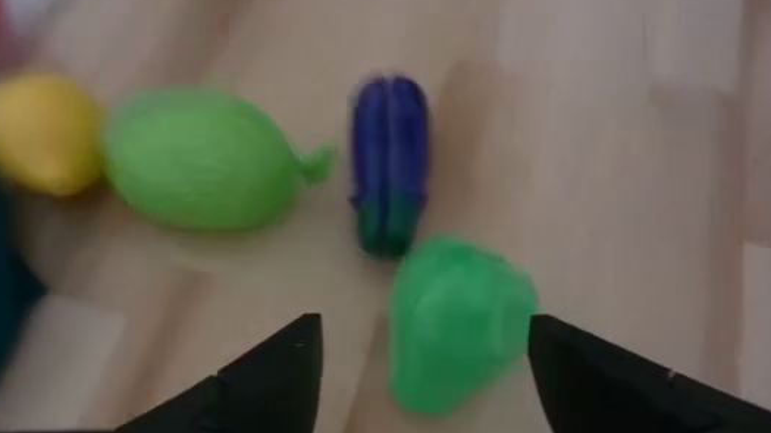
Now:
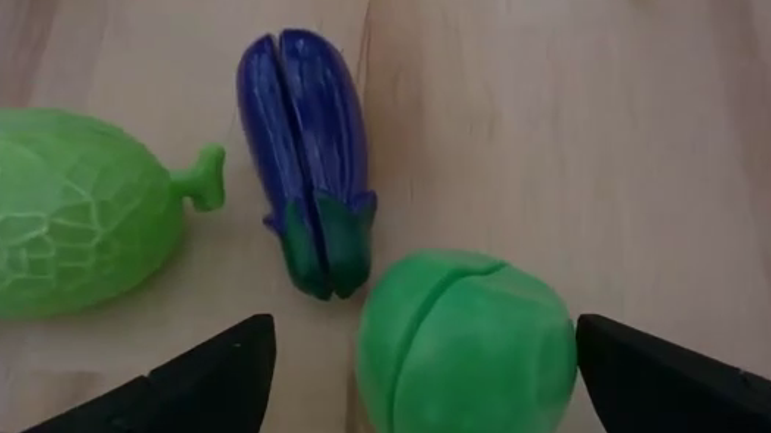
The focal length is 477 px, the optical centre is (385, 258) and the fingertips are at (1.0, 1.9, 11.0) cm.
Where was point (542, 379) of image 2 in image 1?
[503, 339]
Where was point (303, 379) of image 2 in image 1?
[345, 312]
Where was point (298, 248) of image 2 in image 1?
[368, 221]
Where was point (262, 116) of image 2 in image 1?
[365, 129]
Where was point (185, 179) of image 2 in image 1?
[305, 162]
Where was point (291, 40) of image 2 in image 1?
[398, 83]
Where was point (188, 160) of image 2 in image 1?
[309, 150]
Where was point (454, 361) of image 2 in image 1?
[447, 313]
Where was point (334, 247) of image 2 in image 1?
[392, 225]
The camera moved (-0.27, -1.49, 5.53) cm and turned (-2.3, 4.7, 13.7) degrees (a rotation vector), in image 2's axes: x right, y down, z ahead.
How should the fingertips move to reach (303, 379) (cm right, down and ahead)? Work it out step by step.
In image 1: (345, 312)
Lens distortion: small
With the camera's turn undone = (345, 312) rotated by (2.3, -4.7, -13.7) degrees = (318, 306)
Parallax in y = 306 - 379 = -73 px
Pixels from centre = 306 - 258 = 48 px
Depth = (focal length * move down - pixels from centre * move ahead) / parallax = (477 * (-1.49) - 48 * 5.53) / (-73) = (-710.73 - 265.44) / (-73) = -976.17 / (-73) = 13.4 cm
Right of the camera = (x - centre x) * depth / focal length = (303 - 385) * 13.4 / 477 = -2.3 cm
Down from the camera = (y - centre y) * depth / focal length = (379 - 258) * 13.4 / 477 = 3.4 cm
Offset = (right, down, depth) - fingertips = (-2.3, 3.4, 13.4) - (1.0, 1.9, 11.0) = (-3.3, 1.5, 2.4) cm
Between the fingers? no
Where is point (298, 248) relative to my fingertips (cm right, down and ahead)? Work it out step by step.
In image 1: (368, 221)
Lens distortion: small
With the camera's turn undone = (368, 221) rotated by (2.3, -4.7, -13.7) degrees = (318, 211)
Parallax in y = 211 - 248 = -37 px
Pixels from centre = 211 - 258 = -47 px
Depth = (focal length * move down - pixels from centre * move ahead) / parallax = (477 * (-1.49) - (-47) * 5.53) / (-37) = (-710.73 - (-259.91)) / (-37) = -450.82 / (-37) = 12.2 cm
Right of the camera = (x - centre x) * depth / focal length = (298 - 385) * 12.2 / 477 = -2.2 cm
Down from the camera = (y - centre y) * depth / focal length = (248 - 258) * 12.2 / 477 = -0.3 cm
Offset = (right, down, depth) - fingertips = (-2.2, -0.3, 12.2) - (1.0, 1.9, 11.0) = (-3.2, -2.2, 1.2) cm
Between the fingers? no
